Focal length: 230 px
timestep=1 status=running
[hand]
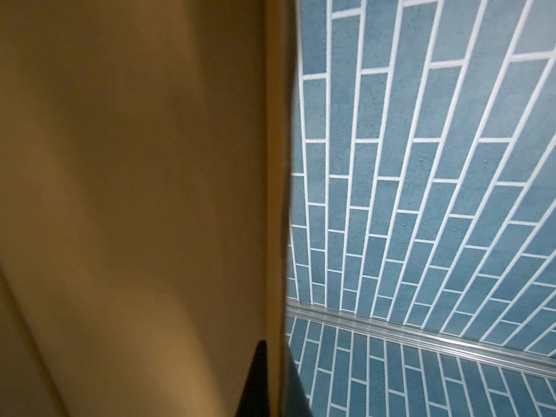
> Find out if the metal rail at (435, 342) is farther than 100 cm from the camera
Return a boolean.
False
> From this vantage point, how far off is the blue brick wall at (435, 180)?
Maybe 39.5 cm.
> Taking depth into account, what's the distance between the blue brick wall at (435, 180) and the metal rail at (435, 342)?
About 44.1 cm.
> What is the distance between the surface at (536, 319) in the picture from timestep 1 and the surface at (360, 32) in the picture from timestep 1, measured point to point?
Looks like 62.9 cm.
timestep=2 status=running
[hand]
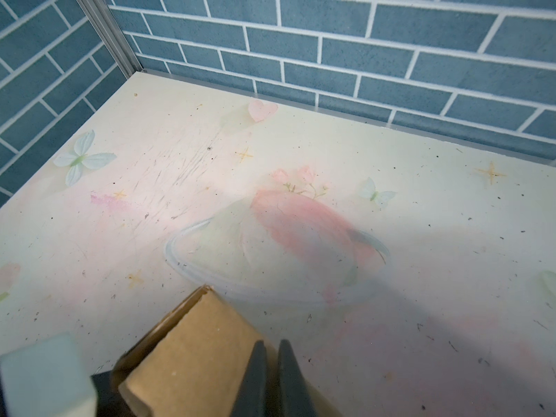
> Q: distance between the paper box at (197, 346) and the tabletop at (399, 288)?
Looks like 23.1 cm.
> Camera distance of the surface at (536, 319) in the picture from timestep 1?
Close to 49.3 cm.
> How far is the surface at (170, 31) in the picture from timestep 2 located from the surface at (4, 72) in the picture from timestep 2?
My estimate is 27.1 cm.
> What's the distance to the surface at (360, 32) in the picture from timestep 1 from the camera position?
Roughly 31.9 cm from the viewpoint.
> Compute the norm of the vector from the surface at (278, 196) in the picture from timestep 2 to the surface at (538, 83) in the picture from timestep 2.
Estimated: 31.8 cm.
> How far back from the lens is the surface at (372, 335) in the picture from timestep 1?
64.2 cm, roughly.
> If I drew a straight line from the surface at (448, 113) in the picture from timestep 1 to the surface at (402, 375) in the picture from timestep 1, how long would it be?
Just about 55.8 cm.
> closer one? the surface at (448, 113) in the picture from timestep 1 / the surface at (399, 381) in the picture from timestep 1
It looks like the surface at (448, 113) in the picture from timestep 1 is nearer.
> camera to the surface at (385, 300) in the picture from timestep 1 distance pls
The depth is 59.5 cm.
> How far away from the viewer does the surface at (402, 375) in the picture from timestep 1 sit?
The surface at (402, 375) in the picture from timestep 1 sits about 56.8 cm away.
